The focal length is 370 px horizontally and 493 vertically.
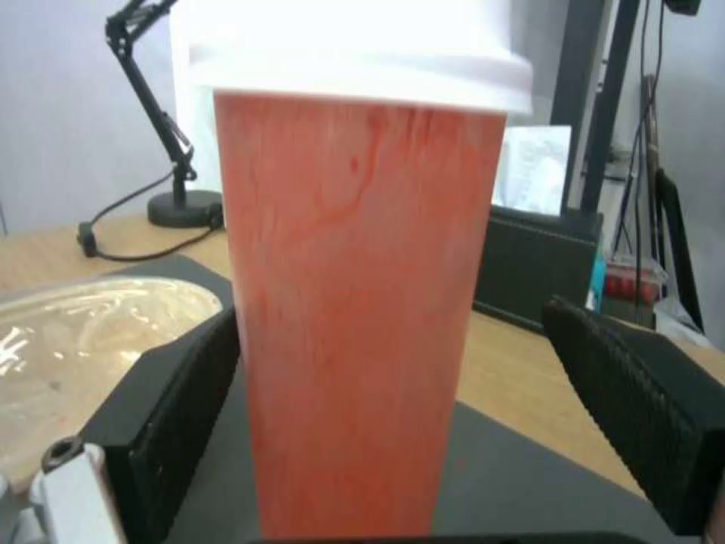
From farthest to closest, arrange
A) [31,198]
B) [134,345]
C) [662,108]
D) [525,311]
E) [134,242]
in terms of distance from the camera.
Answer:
[662,108], [31,198], [134,242], [525,311], [134,345]

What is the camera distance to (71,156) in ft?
3.044

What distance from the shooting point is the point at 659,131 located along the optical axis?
2139mm

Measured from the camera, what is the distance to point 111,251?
550 mm

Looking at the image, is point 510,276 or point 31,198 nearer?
point 510,276

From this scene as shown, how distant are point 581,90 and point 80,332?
638 mm

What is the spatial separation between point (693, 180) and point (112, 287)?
2822 mm

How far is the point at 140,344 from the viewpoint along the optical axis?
26.0 cm

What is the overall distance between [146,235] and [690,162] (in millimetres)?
2738

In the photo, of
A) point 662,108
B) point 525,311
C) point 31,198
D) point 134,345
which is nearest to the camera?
point 134,345

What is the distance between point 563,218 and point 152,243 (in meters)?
0.595

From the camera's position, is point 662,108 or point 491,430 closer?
point 491,430

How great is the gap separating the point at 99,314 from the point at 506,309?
0.403 metres

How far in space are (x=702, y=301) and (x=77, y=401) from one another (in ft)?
9.691

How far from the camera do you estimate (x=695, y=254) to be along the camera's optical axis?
216.3 cm

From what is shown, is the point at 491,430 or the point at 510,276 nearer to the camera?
the point at 491,430

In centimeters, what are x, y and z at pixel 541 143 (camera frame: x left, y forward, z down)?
(-21.4, 43.6, -11.7)

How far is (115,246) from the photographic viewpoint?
564 mm

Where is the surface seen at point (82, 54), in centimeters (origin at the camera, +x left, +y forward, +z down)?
(69.0, 89.7, -40.6)

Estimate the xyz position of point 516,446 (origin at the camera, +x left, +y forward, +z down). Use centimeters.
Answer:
(-11.4, 27.2, 9.6)

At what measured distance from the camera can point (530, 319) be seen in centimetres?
42.3

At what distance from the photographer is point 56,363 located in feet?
0.814

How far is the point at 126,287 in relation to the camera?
28.0 cm
